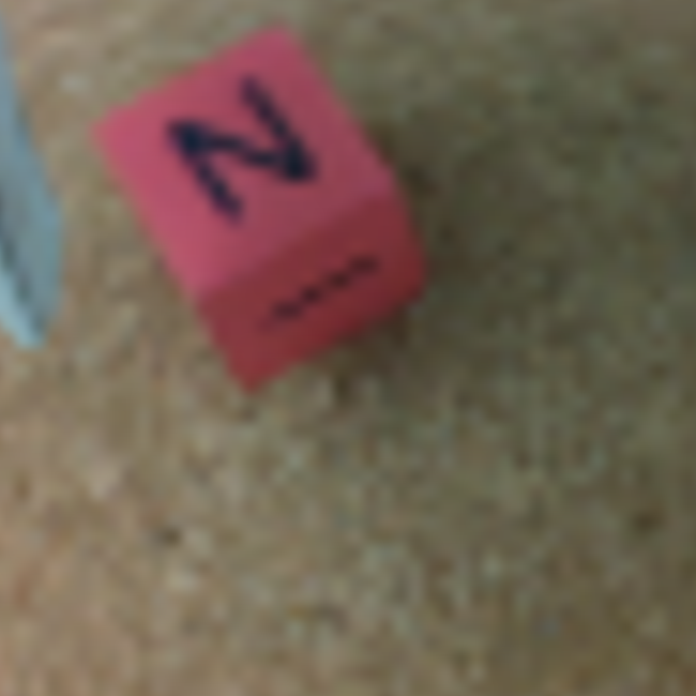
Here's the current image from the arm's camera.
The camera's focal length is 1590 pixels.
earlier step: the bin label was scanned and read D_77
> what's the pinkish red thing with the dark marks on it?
a cube-shaped block
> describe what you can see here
a block with dark markings on top and on one side sits on a speckled brownish surface. part of something pale blue-grey pokes in at the left edge, and the rest of the surface looks empty.
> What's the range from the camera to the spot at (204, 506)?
about 24.8 cm
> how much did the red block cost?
can't tell from the photo
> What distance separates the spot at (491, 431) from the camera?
about 24.7 cm
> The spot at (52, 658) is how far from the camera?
about 24.1 cm
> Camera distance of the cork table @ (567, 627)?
about 23.3 cm
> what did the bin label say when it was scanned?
the bin label read D_77.
